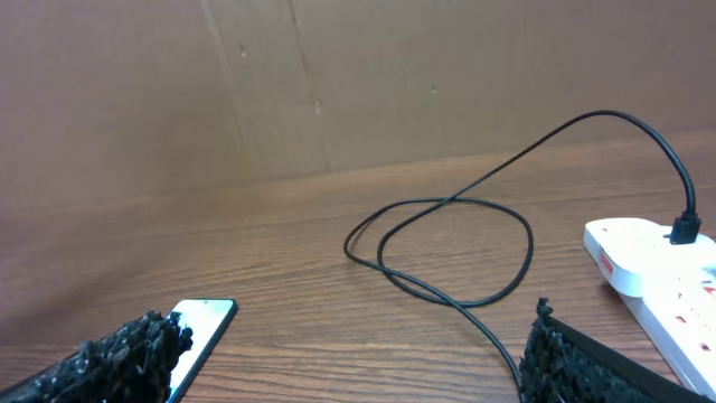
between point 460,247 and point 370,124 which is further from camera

point 370,124

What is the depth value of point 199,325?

36.1 cm

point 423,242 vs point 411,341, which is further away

point 423,242

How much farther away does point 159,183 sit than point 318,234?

24.7 cm

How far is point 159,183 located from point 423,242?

57.0 cm

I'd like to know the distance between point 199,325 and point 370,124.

39.9 cm

